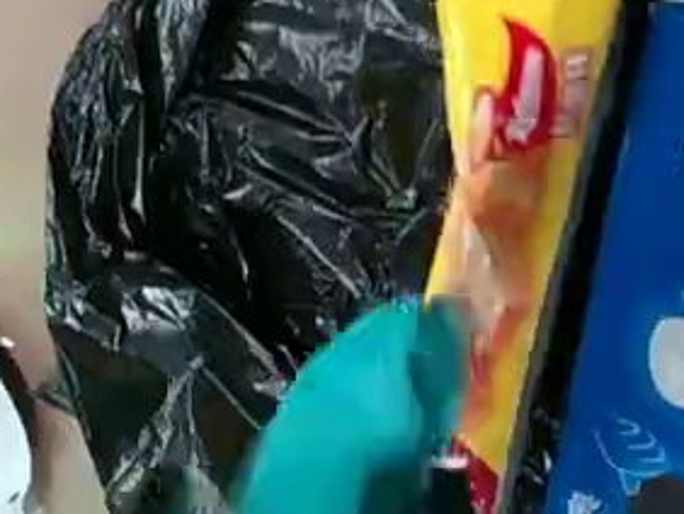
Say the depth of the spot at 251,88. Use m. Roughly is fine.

0.30

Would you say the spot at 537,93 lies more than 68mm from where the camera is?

Yes

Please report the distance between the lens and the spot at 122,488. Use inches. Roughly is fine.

14

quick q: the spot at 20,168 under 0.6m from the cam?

Yes

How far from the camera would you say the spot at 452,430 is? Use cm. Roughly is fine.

17

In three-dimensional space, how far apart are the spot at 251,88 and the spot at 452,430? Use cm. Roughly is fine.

17

